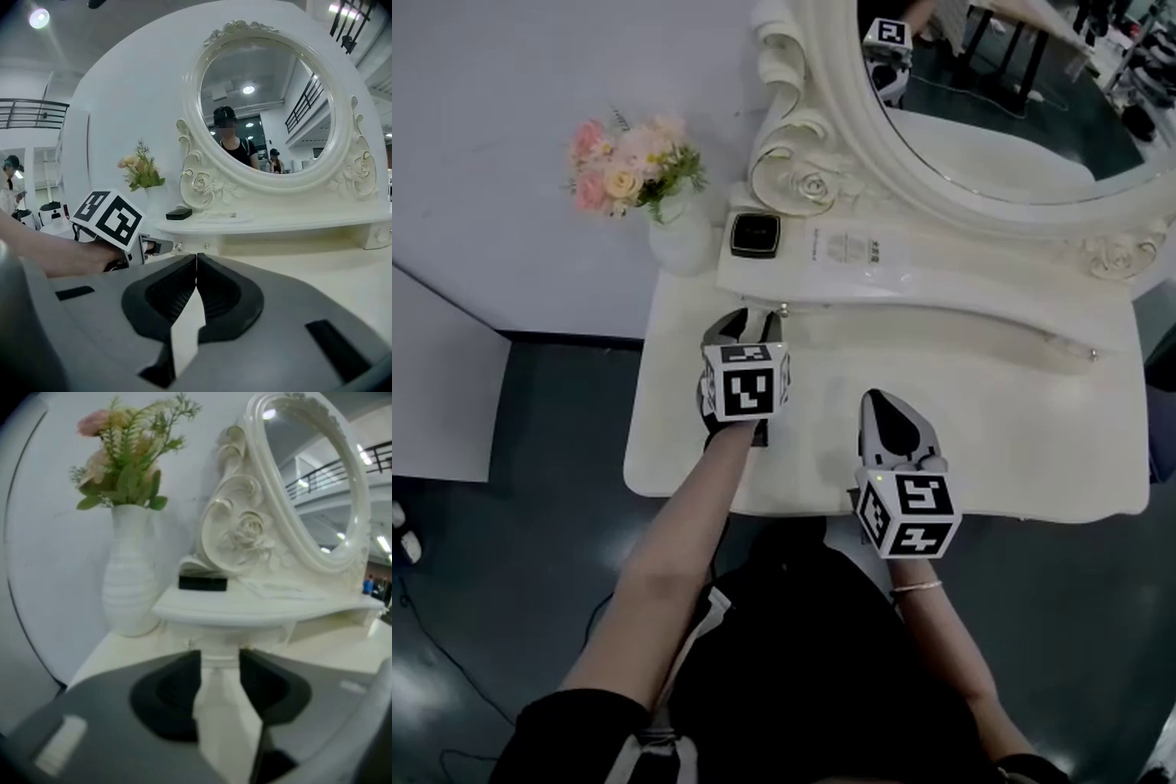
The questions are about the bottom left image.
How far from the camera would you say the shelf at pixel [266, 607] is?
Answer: 112 mm
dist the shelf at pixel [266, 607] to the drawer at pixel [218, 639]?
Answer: 63 mm
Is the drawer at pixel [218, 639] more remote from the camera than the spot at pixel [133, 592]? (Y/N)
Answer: N
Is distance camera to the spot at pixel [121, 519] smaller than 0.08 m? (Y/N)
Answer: N
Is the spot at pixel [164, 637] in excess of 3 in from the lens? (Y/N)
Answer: Y
